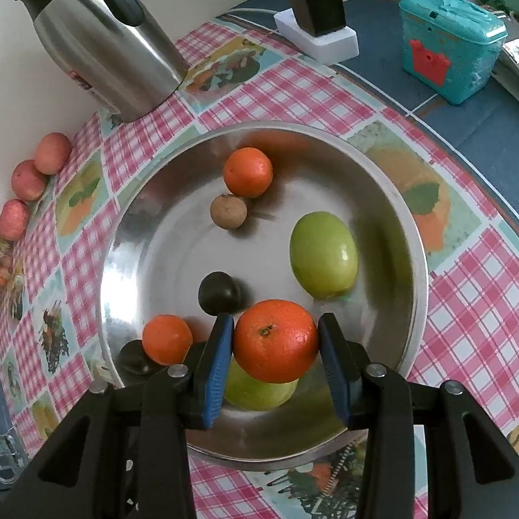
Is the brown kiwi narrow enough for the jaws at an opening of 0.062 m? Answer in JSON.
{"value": true}

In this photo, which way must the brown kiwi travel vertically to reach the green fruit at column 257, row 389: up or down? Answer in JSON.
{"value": "down"}

